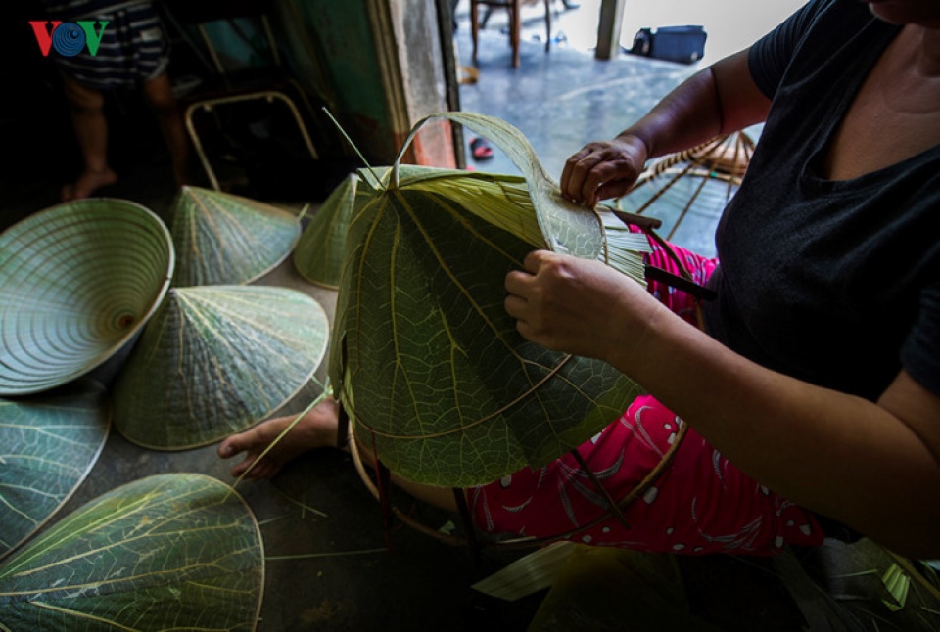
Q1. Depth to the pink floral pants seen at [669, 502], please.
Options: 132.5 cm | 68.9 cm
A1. 68.9 cm

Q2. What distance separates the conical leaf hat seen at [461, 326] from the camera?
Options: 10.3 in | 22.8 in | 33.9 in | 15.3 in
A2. 22.8 in

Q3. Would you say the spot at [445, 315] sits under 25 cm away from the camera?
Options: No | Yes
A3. No

